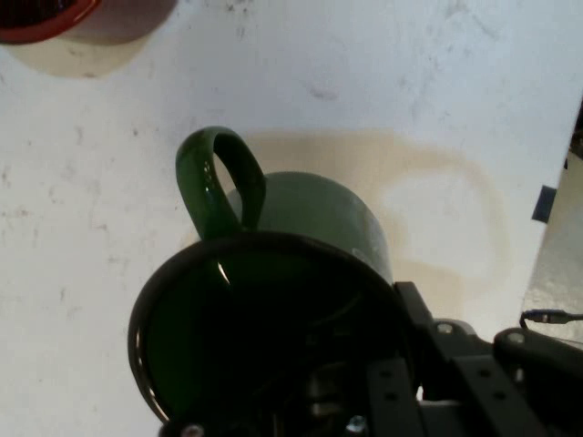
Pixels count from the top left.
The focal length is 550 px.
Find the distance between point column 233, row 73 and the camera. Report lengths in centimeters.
28.1 cm
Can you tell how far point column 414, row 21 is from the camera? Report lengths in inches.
10.5 in
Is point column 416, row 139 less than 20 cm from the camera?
no
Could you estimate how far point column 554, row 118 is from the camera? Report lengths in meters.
0.268 m
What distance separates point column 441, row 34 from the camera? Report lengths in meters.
0.265 m
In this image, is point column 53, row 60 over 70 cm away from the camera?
no
